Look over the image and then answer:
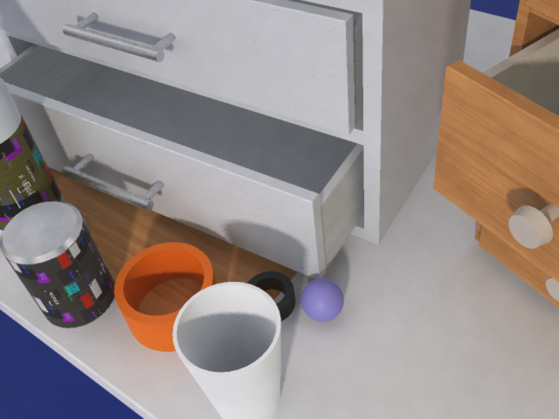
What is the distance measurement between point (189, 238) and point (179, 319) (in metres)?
0.214

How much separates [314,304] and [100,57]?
343 mm

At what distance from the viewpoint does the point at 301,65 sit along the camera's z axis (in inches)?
20.43

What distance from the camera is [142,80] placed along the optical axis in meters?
0.860

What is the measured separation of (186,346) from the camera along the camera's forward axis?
1.595 feet

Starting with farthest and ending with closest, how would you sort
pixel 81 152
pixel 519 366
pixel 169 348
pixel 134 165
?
pixel 81 152, pixel 134 165, pixel 169 348, pixel 519 366

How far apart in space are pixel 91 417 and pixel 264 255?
0.777 m

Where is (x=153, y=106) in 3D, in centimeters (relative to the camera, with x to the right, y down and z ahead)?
(-16.3, -13.4, 81.9)

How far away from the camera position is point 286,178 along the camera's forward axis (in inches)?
27.67

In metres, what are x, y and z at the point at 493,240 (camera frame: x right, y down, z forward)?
(0.202, 0.029, 0.600)

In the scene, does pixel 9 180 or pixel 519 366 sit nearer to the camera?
pixel 519 366

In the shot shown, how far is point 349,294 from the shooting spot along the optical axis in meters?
0.613

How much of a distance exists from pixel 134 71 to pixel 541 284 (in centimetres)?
45.6

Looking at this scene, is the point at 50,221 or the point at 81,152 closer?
the point at 50,221

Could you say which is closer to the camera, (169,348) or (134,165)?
(169,348)

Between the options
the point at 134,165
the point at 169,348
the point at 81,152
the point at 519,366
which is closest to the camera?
the point at 519,366

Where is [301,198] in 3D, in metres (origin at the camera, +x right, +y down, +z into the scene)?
(0.019, -0.009, 0.530)

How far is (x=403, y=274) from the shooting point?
62.3 centimetres

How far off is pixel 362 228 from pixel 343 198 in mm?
66

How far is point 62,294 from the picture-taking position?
0.576 meters

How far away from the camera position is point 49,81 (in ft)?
2.667

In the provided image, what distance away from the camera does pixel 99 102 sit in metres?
0.837

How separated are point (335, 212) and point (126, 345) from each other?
23.5 centimetres
